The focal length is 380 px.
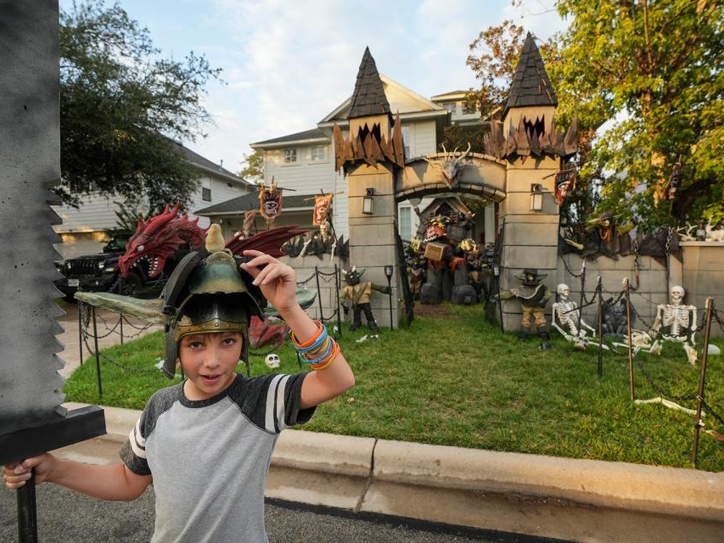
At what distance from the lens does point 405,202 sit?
64.4 feet

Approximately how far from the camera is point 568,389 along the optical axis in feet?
16.5

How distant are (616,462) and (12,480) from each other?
3978 mm

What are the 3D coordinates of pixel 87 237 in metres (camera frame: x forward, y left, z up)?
(21.32, 15.54, 1.91)

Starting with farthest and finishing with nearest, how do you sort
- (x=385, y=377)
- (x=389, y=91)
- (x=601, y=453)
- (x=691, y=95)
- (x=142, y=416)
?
(x=389, y=91)
(x=691, y=95)
(x=385, y=377)
(x=601, y=453)
(x=142, y=416)

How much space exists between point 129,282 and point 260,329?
658 cm

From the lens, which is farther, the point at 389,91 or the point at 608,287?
the point at 389,91

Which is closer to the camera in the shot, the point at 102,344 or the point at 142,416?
the point at 142,416

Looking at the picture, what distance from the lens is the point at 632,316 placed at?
808 centimetres

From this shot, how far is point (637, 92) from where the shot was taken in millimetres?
8536

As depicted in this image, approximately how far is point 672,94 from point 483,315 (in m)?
6.50

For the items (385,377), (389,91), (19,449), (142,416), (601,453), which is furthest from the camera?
(389,91)

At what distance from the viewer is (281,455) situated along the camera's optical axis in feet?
12.0

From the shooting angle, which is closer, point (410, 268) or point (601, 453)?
point (601, 453)

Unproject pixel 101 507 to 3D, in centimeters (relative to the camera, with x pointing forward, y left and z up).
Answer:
(304, 211, -191)

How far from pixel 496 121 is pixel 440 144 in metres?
11.9

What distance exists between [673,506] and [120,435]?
5181 millimetres

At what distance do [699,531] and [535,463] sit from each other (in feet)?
3.51

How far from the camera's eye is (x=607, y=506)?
2947 millimetres

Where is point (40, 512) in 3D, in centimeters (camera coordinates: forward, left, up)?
(299, 256, -191)

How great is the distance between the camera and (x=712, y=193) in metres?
8.44

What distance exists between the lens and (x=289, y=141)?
20.0m

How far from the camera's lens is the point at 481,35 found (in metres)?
15.9
